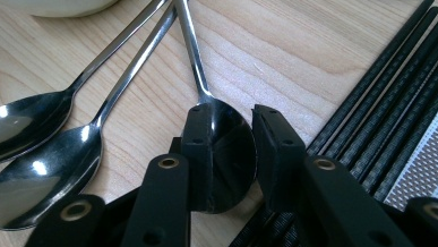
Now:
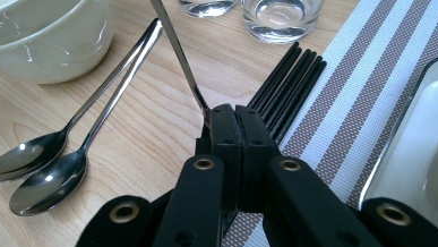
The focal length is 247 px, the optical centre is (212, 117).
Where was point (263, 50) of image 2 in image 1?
[373, 5]
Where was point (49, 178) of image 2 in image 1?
[45, 166]
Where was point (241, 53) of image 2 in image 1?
[339, 6]
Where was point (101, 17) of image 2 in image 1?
out of view
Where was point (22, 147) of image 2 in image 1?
[5, 111]
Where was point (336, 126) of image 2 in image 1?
out of view
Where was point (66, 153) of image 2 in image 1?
[71, 126]
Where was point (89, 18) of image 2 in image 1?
out of view
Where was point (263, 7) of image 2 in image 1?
out of view
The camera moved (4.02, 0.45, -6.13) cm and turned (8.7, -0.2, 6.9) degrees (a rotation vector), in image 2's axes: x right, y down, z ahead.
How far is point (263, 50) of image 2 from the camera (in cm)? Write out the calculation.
Match in image 1: (373, 5)
Lens distortion: small
With the camera's turn undone = (373, 5) rotated by (-8.7, 0.2, -6.9) degrees = (353, 30)
Parallax in x = 353 - 263 = 90 px
Pixels from centre = 353 - 212 = 141 px
Depth = (focal length * move right - pixels from centre * move ahead) / parallax = (247 * 4.02 - 141 * (-6.13)) / 90 = (992.94 - (-864.33)) / 90 = 1857.27 / 90 = 20.6 cm
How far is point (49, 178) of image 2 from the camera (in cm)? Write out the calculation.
Match in image 1: (45, 166)
Lens distortion: small
With the camera's turn undone = (45, 166) rotated by (-8.7, 0.2, -6.9) degrees = (48, 227)
Parallax in y = 227 - 178 = 49 px
Pixels from centre = 227 - 117 = 110 px
Depth = (focal length * move down - pixels from centre * move ahead) / parallax = (247 * 0.45 - 110 * (-6.13)) / 49 = (111.15 - (-674.3)) / 49 = 785.45 / 49 = 16.0 cm
